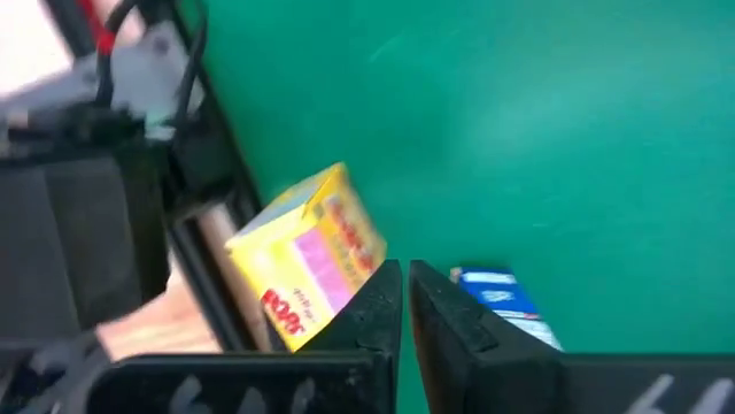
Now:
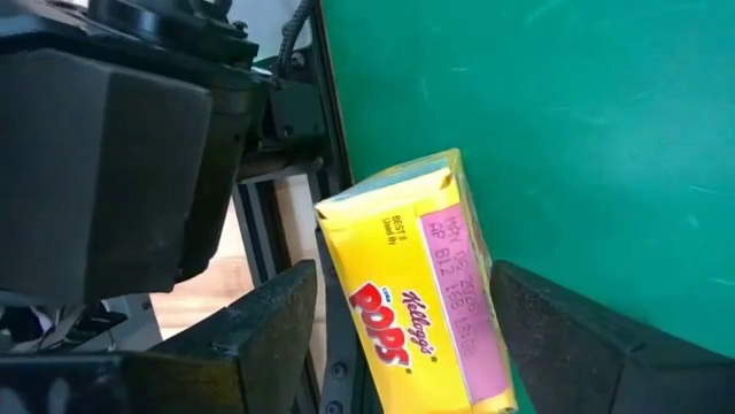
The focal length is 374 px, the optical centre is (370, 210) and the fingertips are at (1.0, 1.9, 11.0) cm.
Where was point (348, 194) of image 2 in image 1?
[248, 229]
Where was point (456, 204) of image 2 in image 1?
[316, 224]
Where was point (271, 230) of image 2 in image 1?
[203, 256]
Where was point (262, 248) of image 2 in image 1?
[199, 273]
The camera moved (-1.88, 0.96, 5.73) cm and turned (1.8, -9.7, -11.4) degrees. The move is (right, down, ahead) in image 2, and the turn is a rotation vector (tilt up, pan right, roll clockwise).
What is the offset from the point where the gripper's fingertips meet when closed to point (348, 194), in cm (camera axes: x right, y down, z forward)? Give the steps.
In image 1: (248, 229)
Lens distortion: small
Corrected for the turn = (248, 229) rotated by (-1.8, 9.7, 11.4) degrees = (312, 222)
Shift in x = 312 − 348 = -36 px
Pixels from centre = 312 − 370 = -58 px
Depth = (focal length × move right − pixels from centre × move ahead) ÷ shift = (374 × (-1.88) − (-58) × 5.73) ÷ (-36) = (-703.12 − (-332.34)) ÷ (-36) = -370.78 ÷ (-36) = 10.3 cm
Right of the camera = (x − centre x) × depth ÷ focal length = (348 − 370) × 10.3 ÷ 374 = -0.6 cm
Down from the camera = (y − centre y) × depth ÷ focal length = (194 − 210) × 10.3 ÷ 374 = -0.4 cm
Offset = (right, down, depth) − fingertips = (-0.6, -0.4, 10.3) − (1.0, 1.9, 11.0) = (-1.6, -2.3, -0.7) cm
Would the fingertips close on that exact spot? no
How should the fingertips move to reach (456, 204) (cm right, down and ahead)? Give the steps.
In image 1: (316, 224)
Lens distortion: small
Corrected for the turn = (316, 224) rotated by (-1.8, 9.7, 11.4) degrees = (376, 231)
Shift in x = 376 − 456 = -80 px
Pixels from centre = 376 − 370 = 6 px
Depth = (focal length × move right − pixels from centre × move ahead) ÷ shift = (374 × (-1.88) − 6 × 5.73) ÷ (-80) = (-703.12 − 34.38) ÷ (-80) = -737.5 ÷ (-80) = 9.2 cm
Right of the camera = (x − centre x) × depth ÷ focal length = (456 − 370) × 9.2 ÷ 374 = 2.1 cm
Down from the camera = (y − centre y) × depth ÷ focal length = (204 − 210) × 9.2 ÷ 374 = -0.1 cm
Offset = (right, down, depth) − fingertips = (2.1, -0.1, 9.2) − (1.0, 1.9, 11.0) = (1.1, -2.0, -1.8) cm
Would the fingertips close on that exact spot? no
